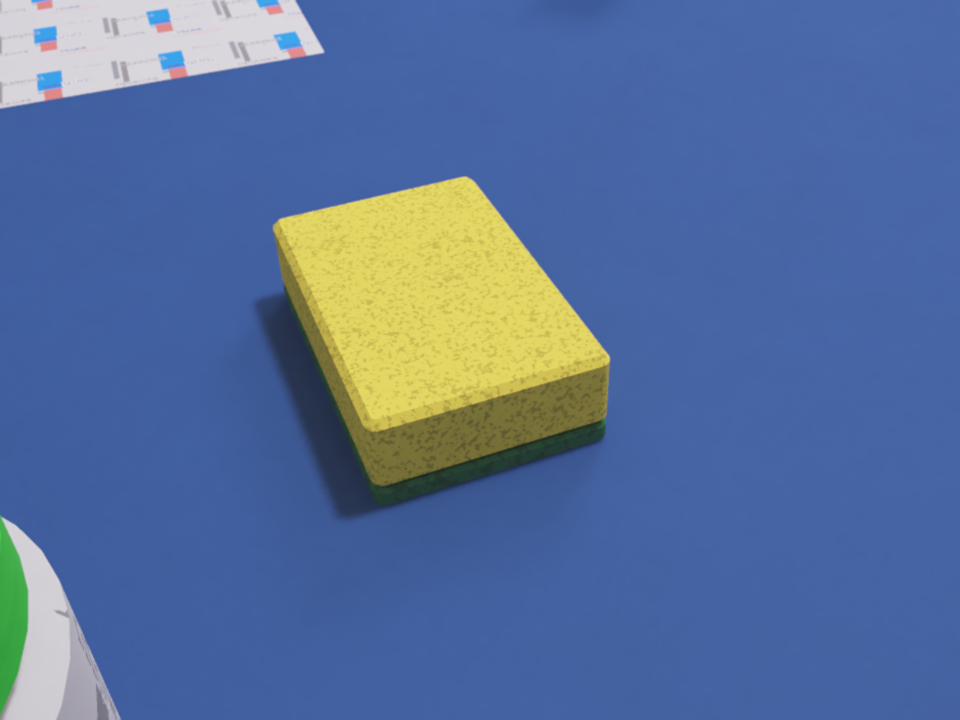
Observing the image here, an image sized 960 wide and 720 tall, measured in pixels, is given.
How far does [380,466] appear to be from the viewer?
259 mm

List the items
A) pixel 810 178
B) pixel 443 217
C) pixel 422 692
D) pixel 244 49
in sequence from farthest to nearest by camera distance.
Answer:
pixel 244 49
pixel 810 178
pixel 443 217
pixel 422 692

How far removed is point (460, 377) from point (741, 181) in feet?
0.55

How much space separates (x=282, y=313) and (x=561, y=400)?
105 mm

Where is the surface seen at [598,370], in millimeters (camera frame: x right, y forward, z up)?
(29, 267, -3)

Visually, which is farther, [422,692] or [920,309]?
[920,309]

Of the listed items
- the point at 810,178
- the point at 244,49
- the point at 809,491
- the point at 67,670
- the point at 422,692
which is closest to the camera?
the point at 67,670

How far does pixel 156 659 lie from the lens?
0.24 meters

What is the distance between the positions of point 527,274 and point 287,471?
83 millimetres

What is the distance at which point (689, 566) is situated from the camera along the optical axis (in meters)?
0.25

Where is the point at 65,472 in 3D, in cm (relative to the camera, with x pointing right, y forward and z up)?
(-10.8, 28.1, -2.9)

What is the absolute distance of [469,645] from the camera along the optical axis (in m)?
0.24

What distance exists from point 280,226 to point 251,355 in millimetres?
39

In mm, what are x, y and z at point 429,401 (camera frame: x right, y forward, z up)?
(-12, 256, -10)

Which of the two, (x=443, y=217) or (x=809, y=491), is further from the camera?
(x=443, y=217)

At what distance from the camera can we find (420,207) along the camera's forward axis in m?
0.32

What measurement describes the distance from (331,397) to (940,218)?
212mm

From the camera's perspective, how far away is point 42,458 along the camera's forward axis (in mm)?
286

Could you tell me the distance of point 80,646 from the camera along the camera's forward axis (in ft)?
0.47

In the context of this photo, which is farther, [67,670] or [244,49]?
[244,49]

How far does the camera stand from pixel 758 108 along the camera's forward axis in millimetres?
423

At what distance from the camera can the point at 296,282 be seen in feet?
0.98

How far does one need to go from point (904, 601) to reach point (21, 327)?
0.848ft
